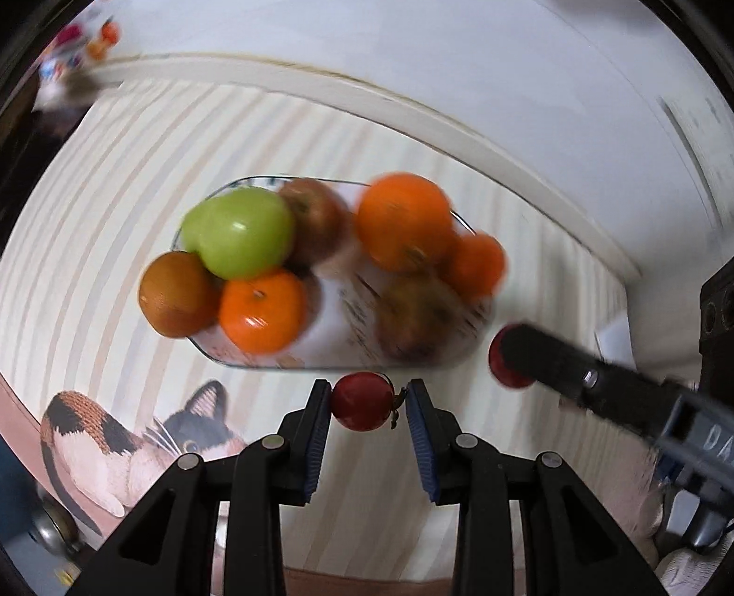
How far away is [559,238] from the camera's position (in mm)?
343

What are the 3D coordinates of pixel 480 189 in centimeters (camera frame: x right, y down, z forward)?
(13.9, -13.5, 31.8)

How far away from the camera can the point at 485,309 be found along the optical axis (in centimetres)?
24.4

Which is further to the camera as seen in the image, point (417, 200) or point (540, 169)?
point (540, 169)

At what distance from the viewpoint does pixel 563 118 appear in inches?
8.31

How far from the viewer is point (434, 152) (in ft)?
1.03

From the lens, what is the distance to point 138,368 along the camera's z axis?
0.18 meters

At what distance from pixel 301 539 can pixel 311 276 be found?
22.9 centimetres

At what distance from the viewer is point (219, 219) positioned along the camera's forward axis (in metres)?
0.13

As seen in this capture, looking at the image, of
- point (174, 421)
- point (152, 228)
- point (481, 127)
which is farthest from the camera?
point (481, 127)

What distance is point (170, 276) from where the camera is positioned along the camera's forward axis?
5.33 inches

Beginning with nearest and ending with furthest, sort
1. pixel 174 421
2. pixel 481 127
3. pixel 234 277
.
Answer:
pixel 234 277 < pixel 174 421 < pixel 481 127

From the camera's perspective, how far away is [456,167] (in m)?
0.32

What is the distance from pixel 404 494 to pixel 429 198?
0.24 meters

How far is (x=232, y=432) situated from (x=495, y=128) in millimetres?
404

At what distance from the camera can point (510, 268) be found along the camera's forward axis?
0.982ft

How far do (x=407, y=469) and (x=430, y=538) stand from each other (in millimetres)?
88

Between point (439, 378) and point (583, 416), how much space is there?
24.8 centimetres

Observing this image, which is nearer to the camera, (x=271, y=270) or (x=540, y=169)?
(x=271, y=270)

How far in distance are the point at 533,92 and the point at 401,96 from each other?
0.489 ft

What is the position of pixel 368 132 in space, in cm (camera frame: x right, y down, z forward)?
(0.2, -19.5, 29.7)

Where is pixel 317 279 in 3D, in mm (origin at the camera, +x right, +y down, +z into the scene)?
(-40, -15, 232)

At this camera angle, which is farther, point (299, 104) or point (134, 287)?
point (299, 104)
